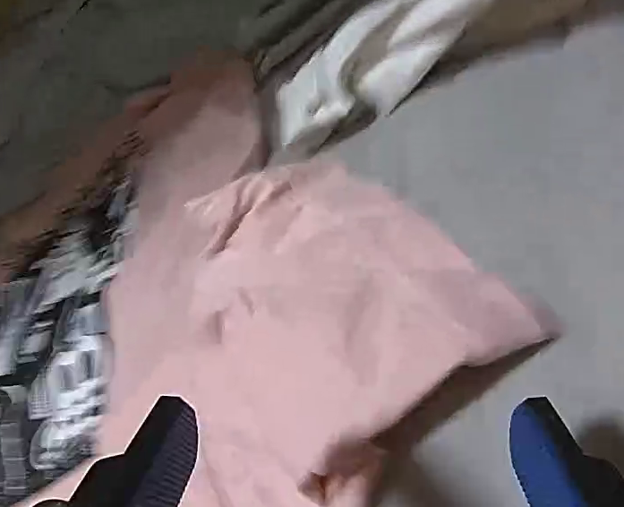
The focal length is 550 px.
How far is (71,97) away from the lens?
2.048 ft

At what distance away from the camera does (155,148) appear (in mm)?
453

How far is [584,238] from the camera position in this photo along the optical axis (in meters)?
0.165

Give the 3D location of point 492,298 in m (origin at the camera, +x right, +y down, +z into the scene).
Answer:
(0.056, 0.014, 0.167)

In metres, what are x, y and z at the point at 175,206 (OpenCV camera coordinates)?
(-0.090, -0.031, 0.359)

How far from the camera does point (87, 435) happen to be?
26.9 centimetres

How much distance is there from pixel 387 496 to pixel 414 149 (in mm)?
151

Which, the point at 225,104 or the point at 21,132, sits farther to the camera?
the point at 21,132

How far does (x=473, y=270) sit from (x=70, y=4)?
0.697 m

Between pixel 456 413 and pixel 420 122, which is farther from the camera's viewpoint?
pixel 420 122

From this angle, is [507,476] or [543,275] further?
[543,275]

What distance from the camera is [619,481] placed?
0.080 meters

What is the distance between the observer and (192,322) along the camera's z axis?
0.259m

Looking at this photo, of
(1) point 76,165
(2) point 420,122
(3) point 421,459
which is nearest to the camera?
(3) point 421,459

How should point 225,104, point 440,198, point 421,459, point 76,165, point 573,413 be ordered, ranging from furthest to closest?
point 76,165 → point 225,104 → point 440,198 → point 421,459 → point 573,413

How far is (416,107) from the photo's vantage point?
26.1 centimetres

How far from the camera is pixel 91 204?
482 mm

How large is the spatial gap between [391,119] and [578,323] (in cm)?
15.1

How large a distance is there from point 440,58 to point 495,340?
0.544ft

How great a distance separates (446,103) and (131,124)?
14.28 inches

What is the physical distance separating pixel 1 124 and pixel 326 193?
69.1 centimetres

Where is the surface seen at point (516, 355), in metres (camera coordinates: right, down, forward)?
(0.061, 0.031, 0.158)

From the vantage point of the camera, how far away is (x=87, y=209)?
0.483m
